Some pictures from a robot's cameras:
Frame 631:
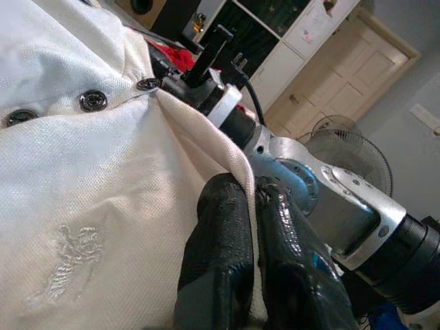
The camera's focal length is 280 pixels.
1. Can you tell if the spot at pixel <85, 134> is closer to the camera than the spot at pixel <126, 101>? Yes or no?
yes
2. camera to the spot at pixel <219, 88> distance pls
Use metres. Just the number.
0.201
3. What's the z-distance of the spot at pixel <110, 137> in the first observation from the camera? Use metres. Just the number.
0.108
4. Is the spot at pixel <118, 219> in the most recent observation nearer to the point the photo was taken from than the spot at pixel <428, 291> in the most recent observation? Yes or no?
yes
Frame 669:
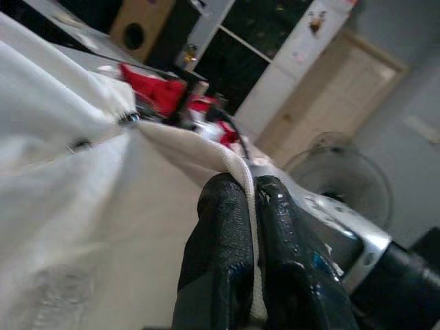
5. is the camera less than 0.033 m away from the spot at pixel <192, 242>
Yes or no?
no
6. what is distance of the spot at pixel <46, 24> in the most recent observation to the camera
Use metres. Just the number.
0.904
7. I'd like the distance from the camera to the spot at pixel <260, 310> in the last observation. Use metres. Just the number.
0.062
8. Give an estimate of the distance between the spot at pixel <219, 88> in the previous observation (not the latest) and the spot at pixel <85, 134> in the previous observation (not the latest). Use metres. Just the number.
0.119
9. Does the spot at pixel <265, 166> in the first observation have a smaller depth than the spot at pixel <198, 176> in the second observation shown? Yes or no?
no
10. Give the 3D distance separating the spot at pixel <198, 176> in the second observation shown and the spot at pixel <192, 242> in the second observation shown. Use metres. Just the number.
0.044
